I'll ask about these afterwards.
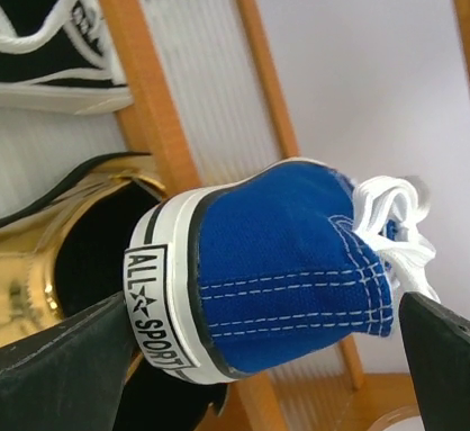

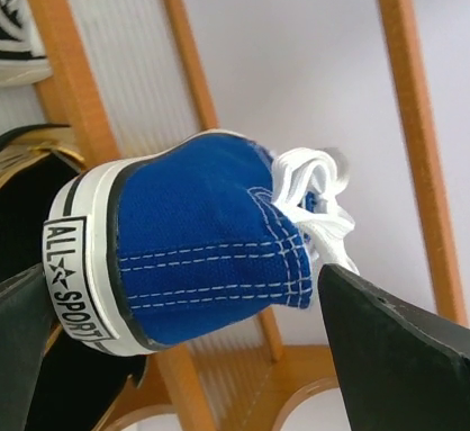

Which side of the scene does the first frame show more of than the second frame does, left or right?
left
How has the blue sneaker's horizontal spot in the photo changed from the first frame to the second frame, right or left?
left
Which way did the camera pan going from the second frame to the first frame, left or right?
left
